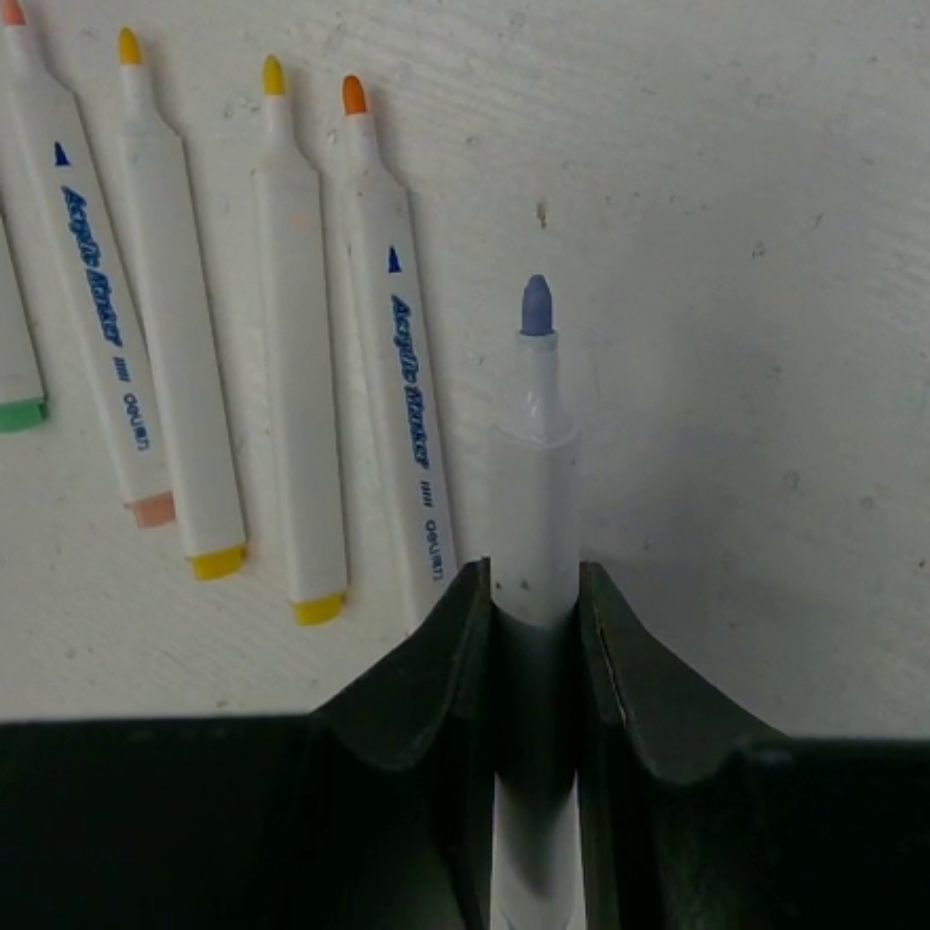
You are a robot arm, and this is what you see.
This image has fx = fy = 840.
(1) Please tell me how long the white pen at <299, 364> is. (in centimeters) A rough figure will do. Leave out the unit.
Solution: 11
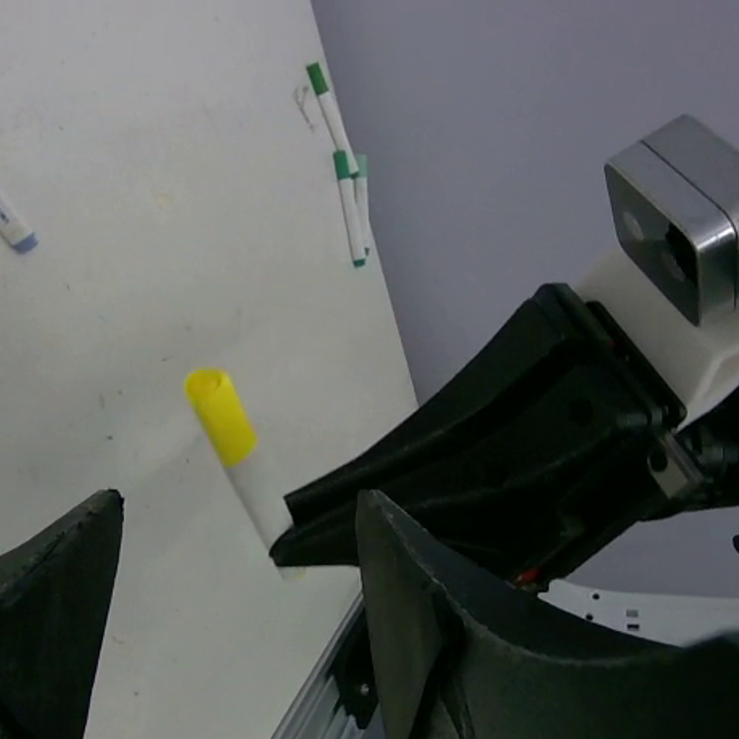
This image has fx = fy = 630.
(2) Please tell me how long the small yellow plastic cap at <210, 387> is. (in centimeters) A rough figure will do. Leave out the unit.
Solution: 3
